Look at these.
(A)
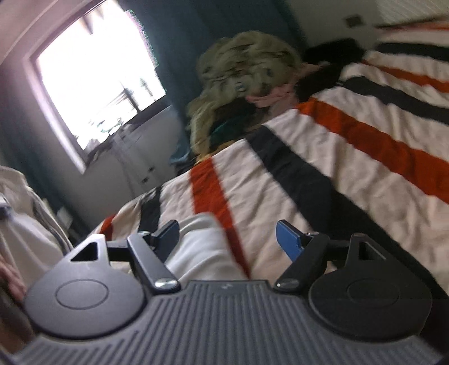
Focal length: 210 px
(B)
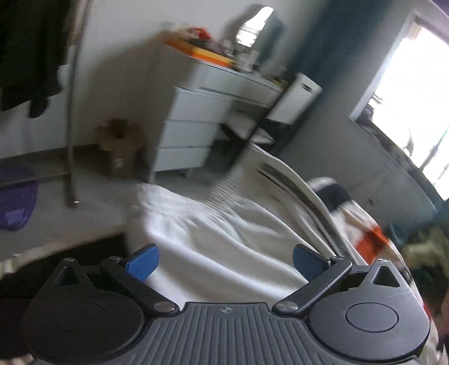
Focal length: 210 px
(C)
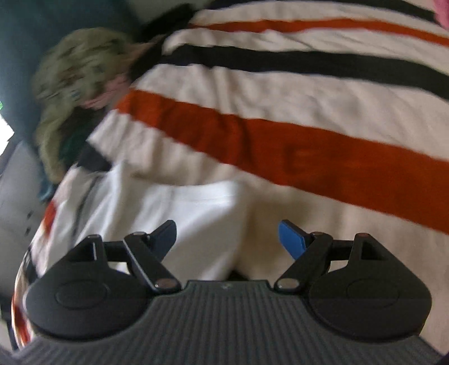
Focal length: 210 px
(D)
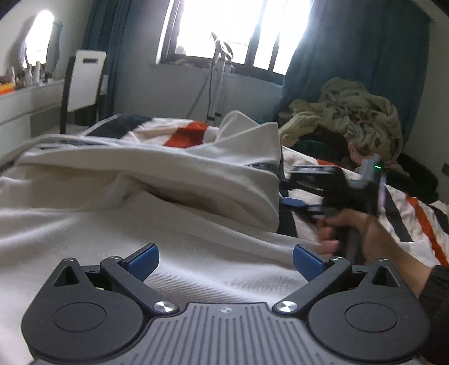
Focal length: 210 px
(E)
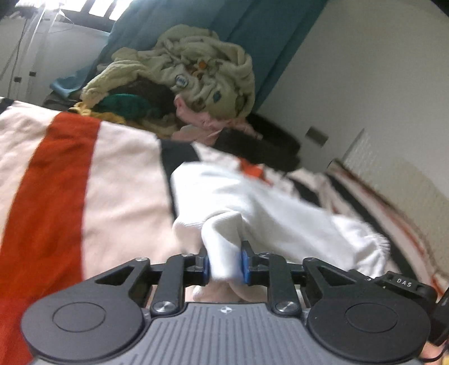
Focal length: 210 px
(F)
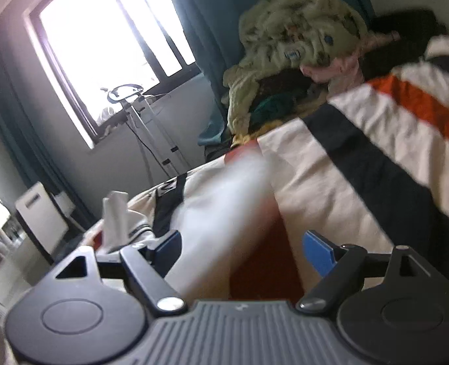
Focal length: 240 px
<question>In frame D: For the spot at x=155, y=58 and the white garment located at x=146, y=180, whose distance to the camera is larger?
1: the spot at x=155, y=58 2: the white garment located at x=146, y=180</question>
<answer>1</answer>
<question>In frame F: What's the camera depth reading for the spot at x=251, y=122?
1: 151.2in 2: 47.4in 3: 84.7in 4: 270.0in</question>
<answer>2</answer>
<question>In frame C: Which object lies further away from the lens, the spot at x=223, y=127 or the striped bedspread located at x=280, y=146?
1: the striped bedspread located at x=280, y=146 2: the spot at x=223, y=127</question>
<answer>2</answer>
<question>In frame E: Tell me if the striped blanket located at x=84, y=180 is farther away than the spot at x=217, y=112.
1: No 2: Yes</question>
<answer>1</answer>
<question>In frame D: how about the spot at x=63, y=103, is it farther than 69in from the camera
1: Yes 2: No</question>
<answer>2</answer>
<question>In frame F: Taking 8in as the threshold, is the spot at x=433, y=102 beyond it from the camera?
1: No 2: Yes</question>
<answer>2</answer>
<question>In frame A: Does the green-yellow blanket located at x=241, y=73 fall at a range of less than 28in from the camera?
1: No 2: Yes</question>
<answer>1</answer>
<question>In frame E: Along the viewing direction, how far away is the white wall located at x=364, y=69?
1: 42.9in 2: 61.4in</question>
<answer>1</answer>
